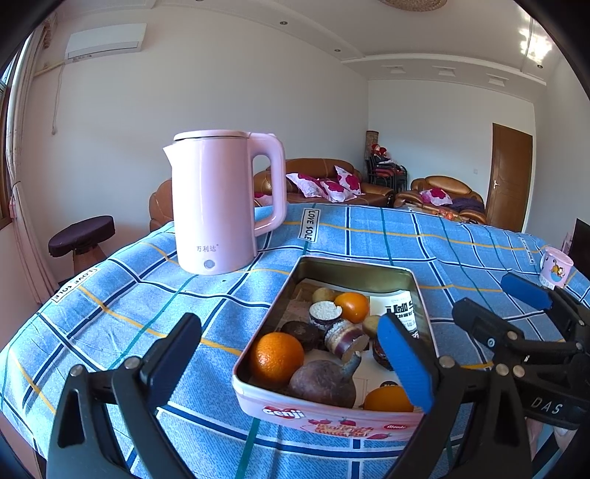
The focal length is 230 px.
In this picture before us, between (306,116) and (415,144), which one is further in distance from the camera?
(415,144)

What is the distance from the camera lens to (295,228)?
452mm

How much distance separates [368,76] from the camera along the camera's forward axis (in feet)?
10.931

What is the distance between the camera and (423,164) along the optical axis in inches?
135.73

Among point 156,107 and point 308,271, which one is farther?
point 156,107

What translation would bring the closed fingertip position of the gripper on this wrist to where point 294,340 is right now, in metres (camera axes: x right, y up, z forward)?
(0.005, -0.036, 0.040)

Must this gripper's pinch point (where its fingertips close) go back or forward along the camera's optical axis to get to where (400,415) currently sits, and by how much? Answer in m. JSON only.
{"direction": "back", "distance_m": 0.034}

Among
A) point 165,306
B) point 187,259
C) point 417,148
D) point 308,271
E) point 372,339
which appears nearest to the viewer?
point 372,339

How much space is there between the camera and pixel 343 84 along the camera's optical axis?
309.9 centimetres

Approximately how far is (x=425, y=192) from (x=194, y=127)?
3.237 meters

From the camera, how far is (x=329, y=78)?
2.859 metres

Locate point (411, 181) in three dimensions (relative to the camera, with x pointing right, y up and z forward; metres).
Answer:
(2.354, 1.349, 3.696)

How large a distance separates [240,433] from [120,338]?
17.0 centimetres

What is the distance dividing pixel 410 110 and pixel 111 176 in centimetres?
477.2

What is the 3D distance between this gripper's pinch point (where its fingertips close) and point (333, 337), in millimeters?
82

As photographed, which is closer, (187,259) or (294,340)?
(294,340)

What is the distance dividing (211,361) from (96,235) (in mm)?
1603

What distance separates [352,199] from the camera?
2.637 metres

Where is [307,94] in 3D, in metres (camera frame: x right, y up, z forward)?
(0.276, 2.289, 2.688)

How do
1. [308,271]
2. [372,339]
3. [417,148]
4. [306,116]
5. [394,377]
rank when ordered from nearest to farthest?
[394,377] < [372,339] < [308,271] < [306,116] < [417,148]

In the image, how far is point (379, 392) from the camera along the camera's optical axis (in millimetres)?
134

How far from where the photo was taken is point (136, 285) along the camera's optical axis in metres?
0.274

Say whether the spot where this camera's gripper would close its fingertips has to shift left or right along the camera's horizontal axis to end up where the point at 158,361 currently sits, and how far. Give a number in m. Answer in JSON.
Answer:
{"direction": "left", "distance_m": 0.048}

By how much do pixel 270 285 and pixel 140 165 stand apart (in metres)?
2.044

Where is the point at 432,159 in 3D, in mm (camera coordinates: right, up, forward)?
(2658, 1707, 3291)

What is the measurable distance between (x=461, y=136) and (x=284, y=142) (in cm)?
320.1

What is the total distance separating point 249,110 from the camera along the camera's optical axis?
2.210m
